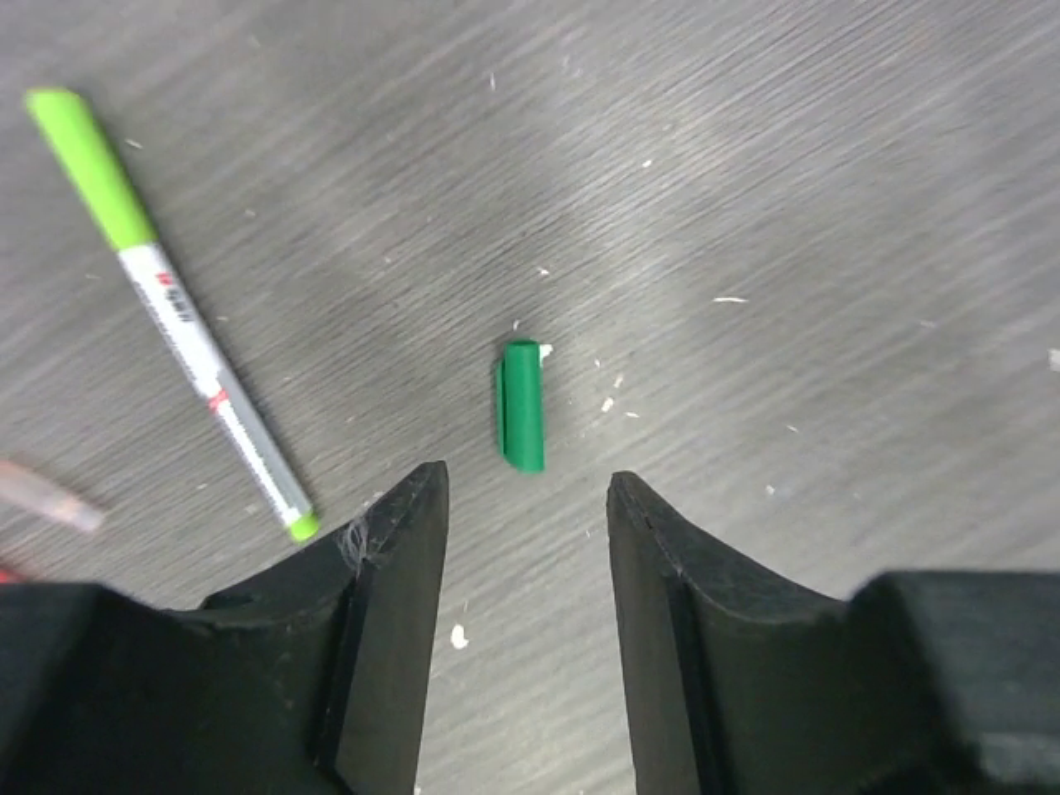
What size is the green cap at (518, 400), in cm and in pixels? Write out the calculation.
Real size ≈ 4.1 cm
Edge pixels: (516, 342), (522, 471)
Size in the image = sqrt((522 - 516)^2 + (471 - 342)^2) = 129 px
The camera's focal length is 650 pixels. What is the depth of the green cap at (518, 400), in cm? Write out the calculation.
Distance from the camera = focal length * real size / size in the image = 650 * 4.1 / 129 = 20.7 cm
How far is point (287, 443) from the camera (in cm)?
20.8
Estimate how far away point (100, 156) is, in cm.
17.1
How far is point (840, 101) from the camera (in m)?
0.19
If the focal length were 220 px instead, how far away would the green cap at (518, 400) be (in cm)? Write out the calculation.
Distance from the camera = focal length * real size / size in the image = 220 * 4.1 / 129 = 7.0 cm
